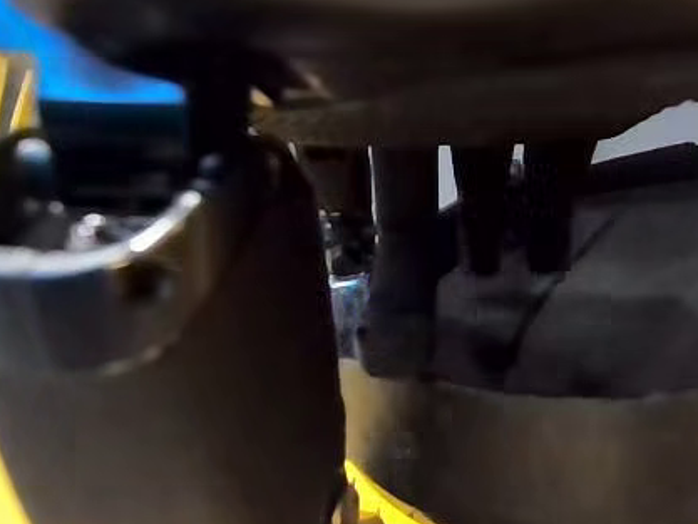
[request] camera to the black plastic housing seen at column 650, row 347 distance pls
(in centimetres)
[reply] 10 cm
[request] Could you estimate how far the surface at column 375, row 337 is from the camera? (in centimetres)
[reply] 10 cm
[request] Let me know the depth of the surface at column 561, row 273. (in centimetres)
[reply] 12 cm
[request] Which of the surface at column 469, row 414 or the surface at column 655, row 307 is the shorter distance from the camera?
[reply] the surface at column 469, row 414
